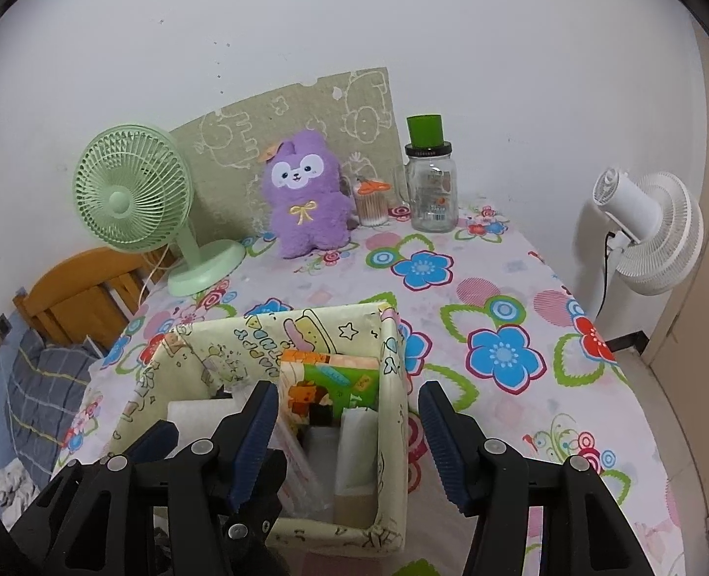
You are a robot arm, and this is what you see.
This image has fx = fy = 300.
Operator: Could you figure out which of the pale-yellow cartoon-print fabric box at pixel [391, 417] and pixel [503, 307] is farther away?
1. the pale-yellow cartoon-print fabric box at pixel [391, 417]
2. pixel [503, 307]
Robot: 2
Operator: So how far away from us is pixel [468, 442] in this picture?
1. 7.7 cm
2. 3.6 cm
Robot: 1
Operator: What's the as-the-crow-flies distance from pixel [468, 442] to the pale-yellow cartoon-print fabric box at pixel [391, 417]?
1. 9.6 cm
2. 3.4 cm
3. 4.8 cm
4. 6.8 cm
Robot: 4
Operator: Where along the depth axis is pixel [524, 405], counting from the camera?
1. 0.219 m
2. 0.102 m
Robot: 1
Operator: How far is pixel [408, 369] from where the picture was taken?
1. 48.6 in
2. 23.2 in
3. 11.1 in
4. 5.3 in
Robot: 3
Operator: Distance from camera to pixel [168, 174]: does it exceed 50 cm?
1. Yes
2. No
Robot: 2
